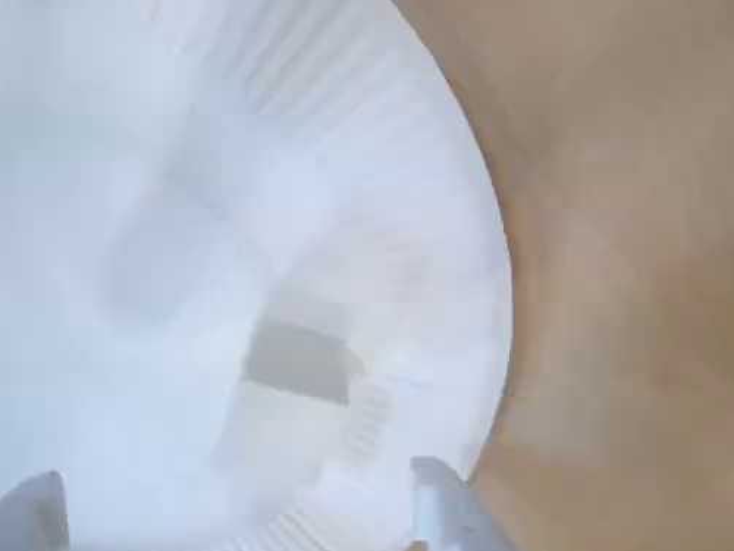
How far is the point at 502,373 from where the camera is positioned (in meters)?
0.12

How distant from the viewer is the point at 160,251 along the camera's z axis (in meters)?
0.10

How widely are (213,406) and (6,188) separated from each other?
6.6 cm

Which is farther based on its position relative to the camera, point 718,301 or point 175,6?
point 718,301

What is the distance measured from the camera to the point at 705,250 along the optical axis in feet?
0.40

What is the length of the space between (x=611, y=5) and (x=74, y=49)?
9.6 centimetres

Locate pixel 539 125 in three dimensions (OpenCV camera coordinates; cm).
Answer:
(3.2, -2.8, 10.5)

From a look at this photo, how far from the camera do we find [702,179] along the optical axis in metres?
0.12

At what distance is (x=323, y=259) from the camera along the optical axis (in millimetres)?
112

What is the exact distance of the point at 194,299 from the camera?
0.11 m

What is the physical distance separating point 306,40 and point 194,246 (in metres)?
0.05

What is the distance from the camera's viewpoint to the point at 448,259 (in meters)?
0.11

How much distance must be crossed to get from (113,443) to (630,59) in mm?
139

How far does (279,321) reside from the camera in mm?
115

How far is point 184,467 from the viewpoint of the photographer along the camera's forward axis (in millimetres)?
127

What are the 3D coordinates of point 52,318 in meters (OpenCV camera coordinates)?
(-0.070, 0.009, 0.105)

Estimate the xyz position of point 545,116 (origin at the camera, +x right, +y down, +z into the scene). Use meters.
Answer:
(0.033, -0.030, 0.104)

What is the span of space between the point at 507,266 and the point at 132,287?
3.16 inches

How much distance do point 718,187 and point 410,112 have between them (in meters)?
0.07
